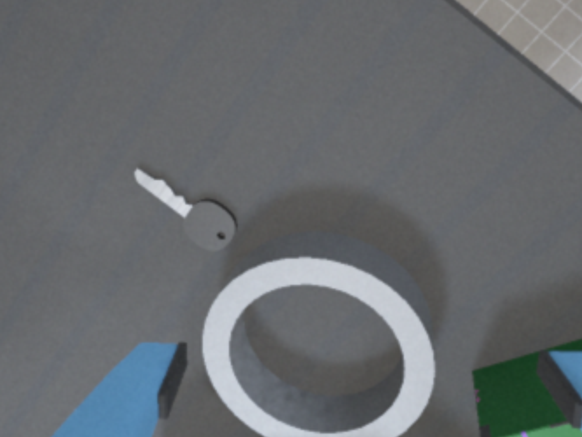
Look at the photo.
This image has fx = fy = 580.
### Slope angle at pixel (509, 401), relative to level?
~90 deg.

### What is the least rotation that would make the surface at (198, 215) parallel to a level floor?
~1 deg.

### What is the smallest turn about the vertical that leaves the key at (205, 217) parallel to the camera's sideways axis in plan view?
~36 deg.

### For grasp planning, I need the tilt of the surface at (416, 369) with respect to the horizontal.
~0 deg.

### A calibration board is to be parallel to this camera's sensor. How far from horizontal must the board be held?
~28 deg.

